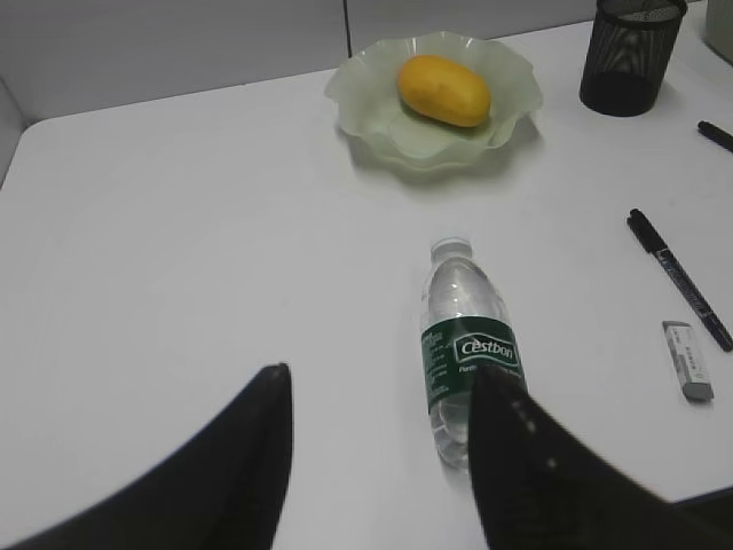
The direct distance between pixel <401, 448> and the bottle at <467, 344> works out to 8.0 cm.
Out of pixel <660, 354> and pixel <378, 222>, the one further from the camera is pixel <378, 222>.
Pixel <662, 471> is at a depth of 33.7 cm.
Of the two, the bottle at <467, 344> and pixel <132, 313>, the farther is pixel <132, 313>.
